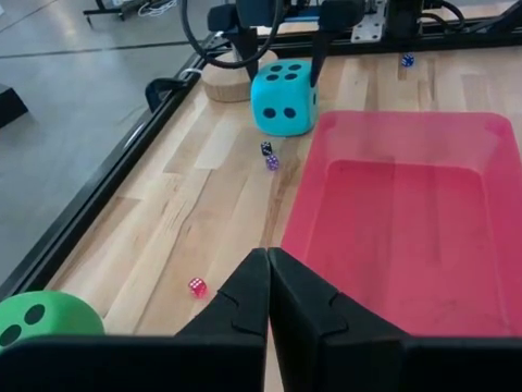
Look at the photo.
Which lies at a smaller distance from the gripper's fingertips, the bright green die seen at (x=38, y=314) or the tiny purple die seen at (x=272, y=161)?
bright green die

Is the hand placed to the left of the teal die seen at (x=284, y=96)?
yes

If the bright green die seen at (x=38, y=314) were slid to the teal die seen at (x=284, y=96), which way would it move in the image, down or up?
up

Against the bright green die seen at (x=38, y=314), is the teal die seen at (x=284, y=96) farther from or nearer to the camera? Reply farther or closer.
farther

